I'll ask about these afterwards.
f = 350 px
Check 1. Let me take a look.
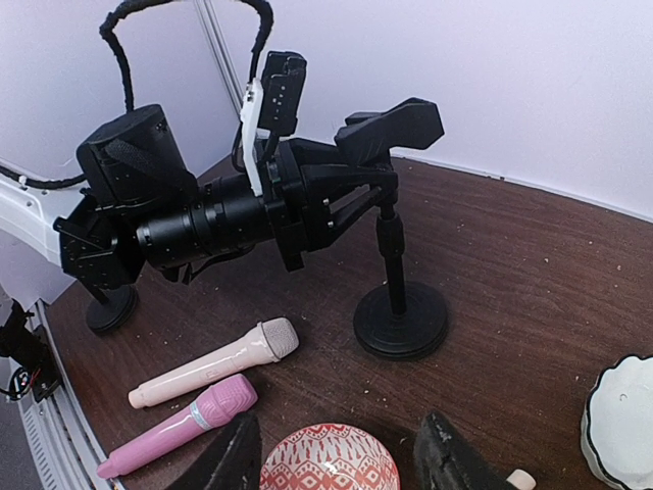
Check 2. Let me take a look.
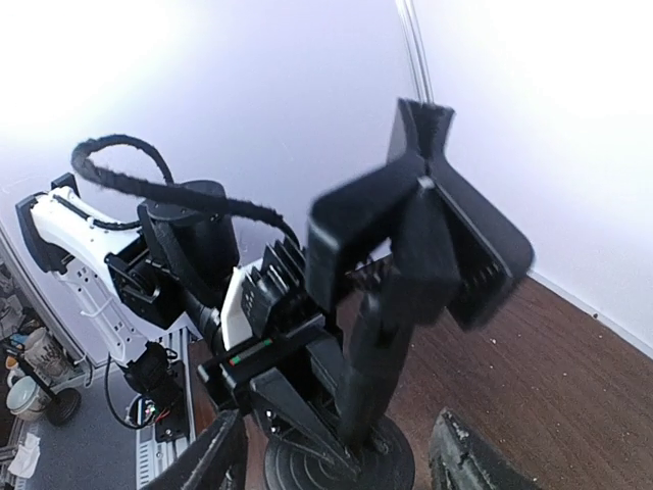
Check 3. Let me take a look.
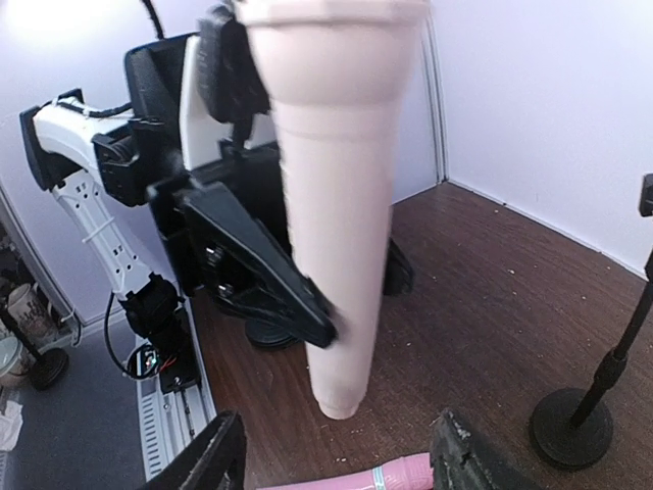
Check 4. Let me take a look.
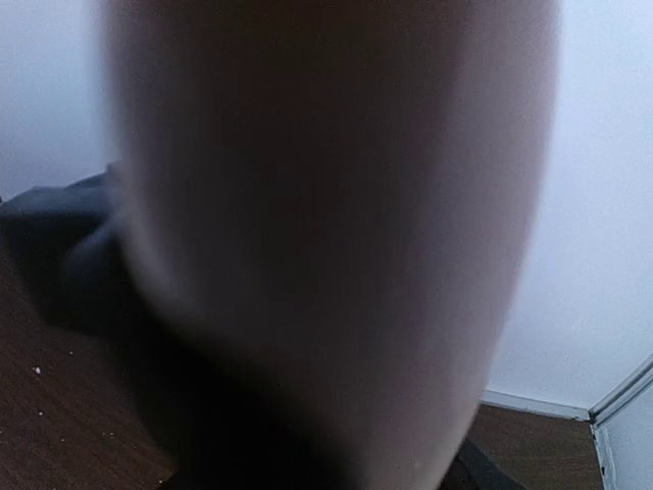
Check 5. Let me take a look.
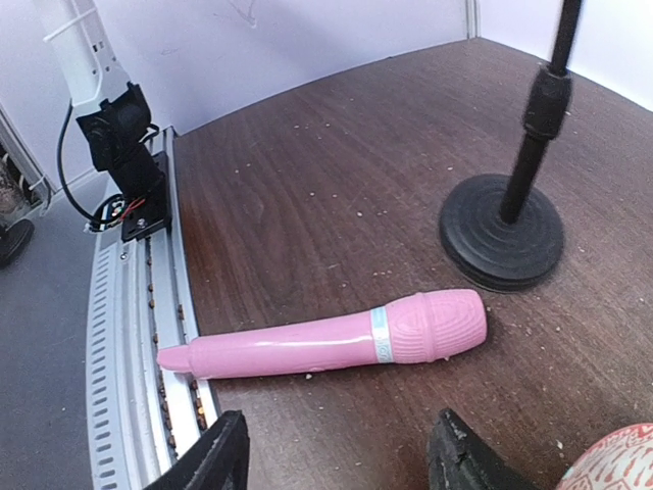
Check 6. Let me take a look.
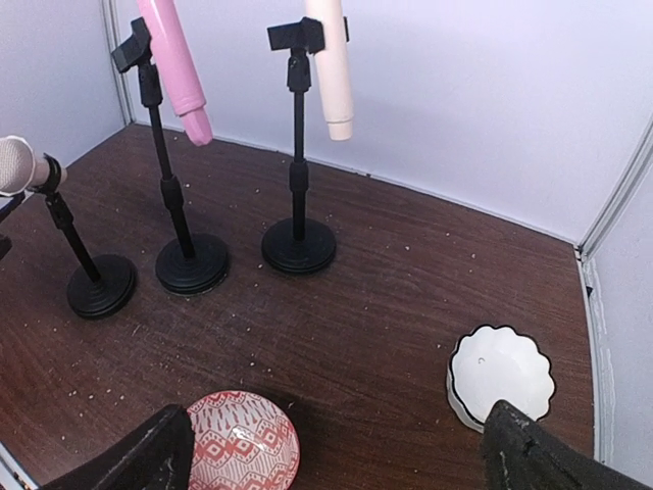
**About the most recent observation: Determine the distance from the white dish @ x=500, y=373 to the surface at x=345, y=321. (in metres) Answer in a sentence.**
The segment joining the white dish @ x=500, y=373 and the surface at x=345, y=321 has a length of 0.209 meters.

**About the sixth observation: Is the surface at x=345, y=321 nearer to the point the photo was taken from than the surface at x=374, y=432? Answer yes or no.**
No

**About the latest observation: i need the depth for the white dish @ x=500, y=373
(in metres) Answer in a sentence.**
The photo places the white dish @ x=500, y=373 at a depth of 0.373 meters.

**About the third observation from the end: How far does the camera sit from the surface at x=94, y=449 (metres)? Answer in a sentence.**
The distance between the camera and the surface at x=94, y=449 comes out to 0.235 meters.

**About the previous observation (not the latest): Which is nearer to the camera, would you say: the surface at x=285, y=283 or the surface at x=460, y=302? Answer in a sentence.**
Looking at the surface at x=285, y=283 and the surface at x=460, y=302, what sits nearer the lens is the surface at x=460, y=302.

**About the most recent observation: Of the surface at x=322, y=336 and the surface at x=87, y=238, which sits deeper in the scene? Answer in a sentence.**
When the surface at x=322, y=336 and the surface at x=87, y=238 are compared by camera distance, the farther is the surface at x=87, y=238.

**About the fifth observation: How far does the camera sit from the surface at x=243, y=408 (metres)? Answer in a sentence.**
The range from the camera to the surface at x=243, y=408 is 0.218 meters.

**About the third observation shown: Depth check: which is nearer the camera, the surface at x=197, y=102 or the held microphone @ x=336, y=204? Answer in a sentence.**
Between the surface at x=197, y=102 and the held microphone @ x=336, y=204, the one more in the foreground is the held microphone @ x=336, y=204.

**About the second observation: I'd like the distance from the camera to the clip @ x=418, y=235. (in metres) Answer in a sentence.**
The clip @ x=418, y=235 is at a depth of 0.080 meters.

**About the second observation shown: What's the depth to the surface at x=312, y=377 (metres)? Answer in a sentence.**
The surface at x=312, y=377 appears at a camera distance of 0.212 meters.

